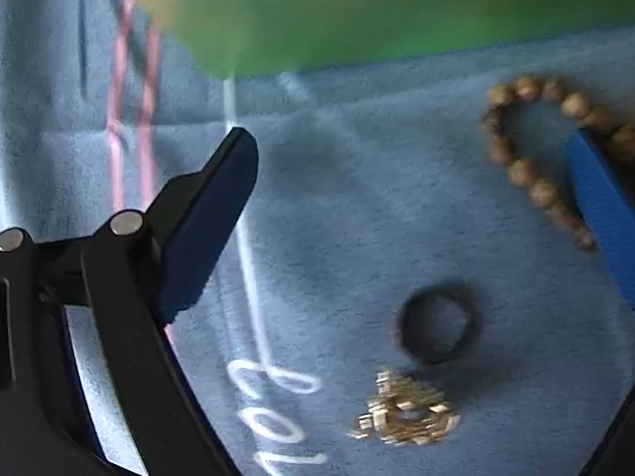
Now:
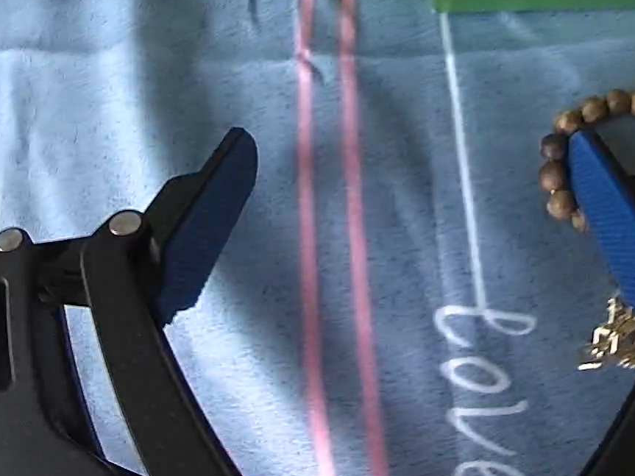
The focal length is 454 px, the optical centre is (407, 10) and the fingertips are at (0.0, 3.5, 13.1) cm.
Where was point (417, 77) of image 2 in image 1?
[203, 144]
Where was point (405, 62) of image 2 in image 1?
[194, 129]
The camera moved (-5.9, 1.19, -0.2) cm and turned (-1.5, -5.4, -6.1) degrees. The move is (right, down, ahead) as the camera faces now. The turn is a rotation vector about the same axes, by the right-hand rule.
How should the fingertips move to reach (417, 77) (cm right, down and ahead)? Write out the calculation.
In image 1: (203, 144)
Lens distortion: too large to triangulate
Depth ~ 13.6 cm
Right of the camera = (x - centre x) * depth / focal length = (417 - 407) * 13.6 / 454 = 0.3 cm
Down from the camera = (y - centre y) * depth / focal length = (77 - 10) * 13.6 / 454 = 2.0 cm
Offset = (right, down, depth) - fingertips = (0.3, 2.0, 13.6) - (0.0, 3.5, 13.1) = (0.3, -1.5, 0.5) cm
If I closed now, would that point be between the fingertips? maybe
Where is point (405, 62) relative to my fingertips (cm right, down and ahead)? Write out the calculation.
In image 1: (194, 129)
Lens distortion: too large to triangulate
Depth ~ 13.8 cm
Right of the camera = (x - centre x) * depth / focal length = (405 - 407) * 13.8 / 454 = -0.1 cm
Down from the camera = (y - centre y) * depth / focal length = (62 - 10) * 13.8 / 454 = 1.6 cm
Offset = (right, down, depth) - fingertips = (-0.1, 1.6, 13.8) - (0.0, 3.5, 13.1) = (-0.1, -1.9, 0.7) cm
If I closed now, would that point be between the fingertips? maybe
